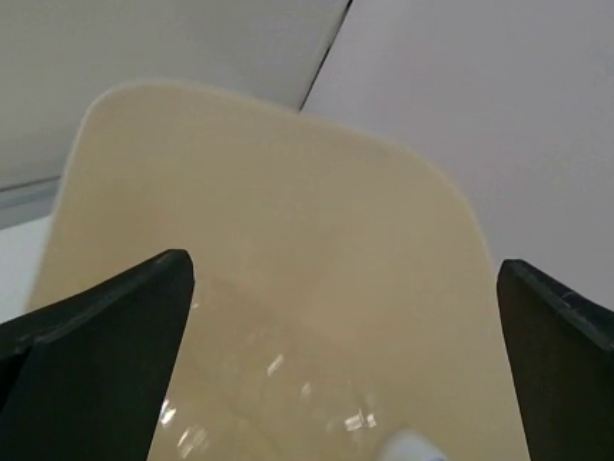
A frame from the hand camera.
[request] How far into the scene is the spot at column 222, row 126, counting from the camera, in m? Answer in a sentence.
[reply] The estimated depth of the spot at column 222, row 126 from the camera is 0.299 m.
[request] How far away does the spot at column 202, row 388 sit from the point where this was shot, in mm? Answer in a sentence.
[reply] In this image, the depth of the spot at column 202, row 388 is roughly 369 mm.
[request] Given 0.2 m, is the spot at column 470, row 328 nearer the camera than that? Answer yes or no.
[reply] No
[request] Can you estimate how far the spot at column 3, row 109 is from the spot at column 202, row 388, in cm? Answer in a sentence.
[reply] The distance of the spot at column 202, row 388 from the spot at column 3, row 109 is about 28.2 cm.
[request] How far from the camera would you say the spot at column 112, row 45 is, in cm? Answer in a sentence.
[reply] In this image, the depth of the spot at column 112, row 45 is roughly 48.0 cm.
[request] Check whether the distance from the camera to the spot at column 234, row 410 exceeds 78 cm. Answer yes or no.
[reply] No
